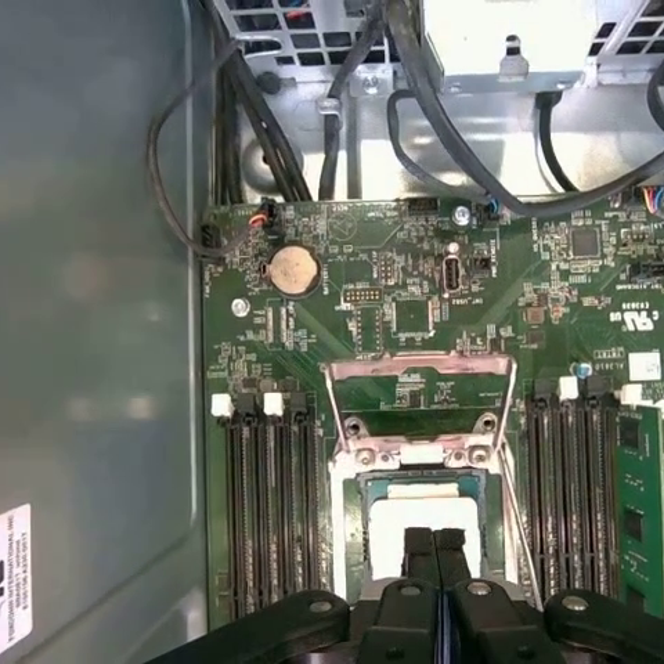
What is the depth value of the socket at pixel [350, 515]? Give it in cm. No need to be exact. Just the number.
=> 22
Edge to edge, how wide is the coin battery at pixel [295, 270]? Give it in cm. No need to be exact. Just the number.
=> 2
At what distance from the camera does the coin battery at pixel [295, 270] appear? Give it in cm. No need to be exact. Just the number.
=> 23
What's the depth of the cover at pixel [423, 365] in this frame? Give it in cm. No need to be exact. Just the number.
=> 22
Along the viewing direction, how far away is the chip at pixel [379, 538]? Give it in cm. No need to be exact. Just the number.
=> 22
